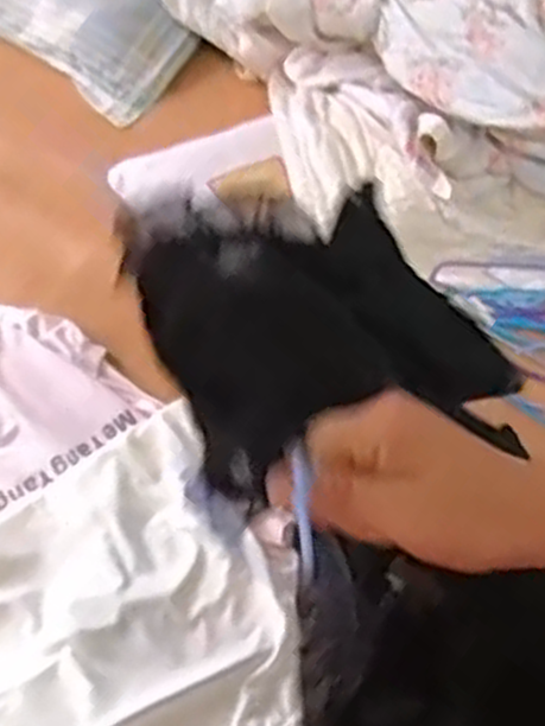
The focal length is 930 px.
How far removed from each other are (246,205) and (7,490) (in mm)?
679

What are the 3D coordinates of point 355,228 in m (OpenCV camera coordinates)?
(0.053, -0.084, 0.581)

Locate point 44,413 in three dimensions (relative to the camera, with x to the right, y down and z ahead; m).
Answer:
(-0.246, 0.056, 1.081)

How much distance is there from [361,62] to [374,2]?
0.083 meters

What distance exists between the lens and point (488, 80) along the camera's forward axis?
984mm

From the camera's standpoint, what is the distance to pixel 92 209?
1.255 m

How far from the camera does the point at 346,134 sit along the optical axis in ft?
3.741

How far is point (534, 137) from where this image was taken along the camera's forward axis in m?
0.993

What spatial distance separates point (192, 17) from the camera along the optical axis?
1.291 meters

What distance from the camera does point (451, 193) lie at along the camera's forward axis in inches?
41.89

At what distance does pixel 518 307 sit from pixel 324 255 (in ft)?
1.849

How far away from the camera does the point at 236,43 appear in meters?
1.262

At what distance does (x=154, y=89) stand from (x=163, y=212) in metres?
0.957

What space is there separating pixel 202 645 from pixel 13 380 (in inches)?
15.14

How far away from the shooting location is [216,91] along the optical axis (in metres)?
1.326

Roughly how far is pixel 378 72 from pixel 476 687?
79.3cm

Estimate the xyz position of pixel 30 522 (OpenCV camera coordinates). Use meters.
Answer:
(-0.244, 0.165, 1.009)

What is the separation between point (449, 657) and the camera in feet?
1.902
